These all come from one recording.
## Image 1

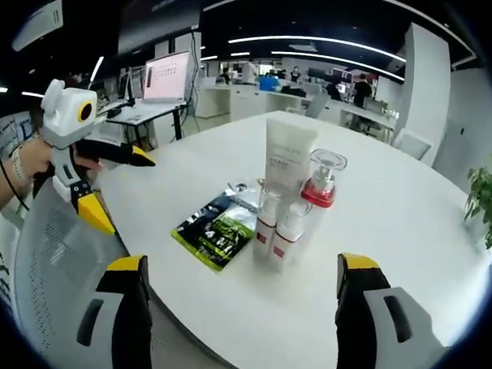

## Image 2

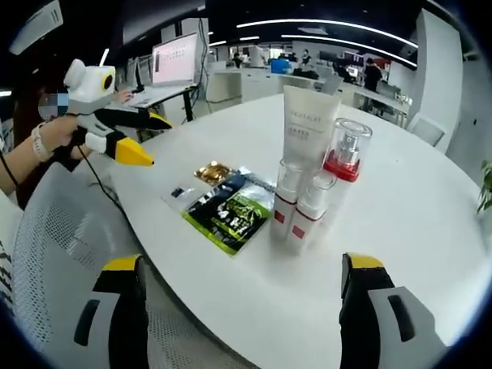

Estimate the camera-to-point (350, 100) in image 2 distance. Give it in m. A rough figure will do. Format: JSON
{"answer_m": 1.75}

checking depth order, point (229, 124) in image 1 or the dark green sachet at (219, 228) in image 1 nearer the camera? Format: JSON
{"answer": "dark green sachet at (219, 228) in image 1"}

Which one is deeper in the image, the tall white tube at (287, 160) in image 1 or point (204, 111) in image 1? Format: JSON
{"answer": "point (204, 111) in image 1"}

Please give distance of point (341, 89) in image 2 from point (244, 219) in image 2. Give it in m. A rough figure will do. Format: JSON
{"answer_m": 2.31}

